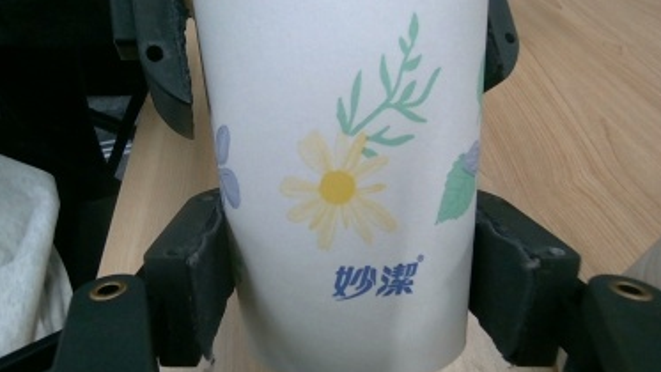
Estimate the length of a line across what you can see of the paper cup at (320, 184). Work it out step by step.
Real span ≈ 4.8 cm
Edges: (222, 184), (474, 184)
Apparent span = 474 - 222 = 252 px
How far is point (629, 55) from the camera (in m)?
0.305
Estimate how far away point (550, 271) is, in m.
0.065
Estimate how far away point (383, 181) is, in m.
0.064
